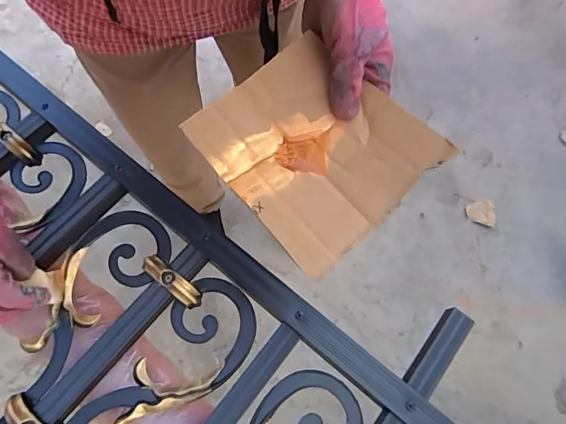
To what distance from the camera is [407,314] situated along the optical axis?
40.88 inches

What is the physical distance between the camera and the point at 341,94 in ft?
0.985

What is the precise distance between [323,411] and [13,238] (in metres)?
0.817

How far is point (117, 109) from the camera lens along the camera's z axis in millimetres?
565

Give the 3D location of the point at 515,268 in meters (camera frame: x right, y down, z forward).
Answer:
(0.631, 0.154, 1.067)

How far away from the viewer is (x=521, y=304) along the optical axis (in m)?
1.028

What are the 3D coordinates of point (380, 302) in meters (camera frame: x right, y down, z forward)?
(0.259, 0.238, 1.039)

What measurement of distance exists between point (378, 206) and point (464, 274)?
0.911 metres

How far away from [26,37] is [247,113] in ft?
4.588

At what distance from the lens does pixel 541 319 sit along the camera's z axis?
1012 mm

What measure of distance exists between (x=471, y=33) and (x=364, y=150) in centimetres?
132.8

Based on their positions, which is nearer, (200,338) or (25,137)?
(200,338)

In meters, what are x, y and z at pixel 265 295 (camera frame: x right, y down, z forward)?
(-0.019, 0.089, 0.422)

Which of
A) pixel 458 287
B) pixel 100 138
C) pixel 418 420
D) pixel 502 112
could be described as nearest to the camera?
pixel 418 420

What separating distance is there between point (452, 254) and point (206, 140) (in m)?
0.970

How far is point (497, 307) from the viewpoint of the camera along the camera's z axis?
1028 millimetres

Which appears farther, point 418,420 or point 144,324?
point 144,324

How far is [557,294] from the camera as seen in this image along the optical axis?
3.381ft

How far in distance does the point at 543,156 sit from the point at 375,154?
3.664 ft

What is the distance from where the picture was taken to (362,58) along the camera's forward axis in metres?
0.291

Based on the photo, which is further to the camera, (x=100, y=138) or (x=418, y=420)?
(x=100, y=138)

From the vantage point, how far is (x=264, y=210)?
0.289 meters

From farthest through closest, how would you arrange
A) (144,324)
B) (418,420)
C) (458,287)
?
(458,287) → (144,324) → (418,420)
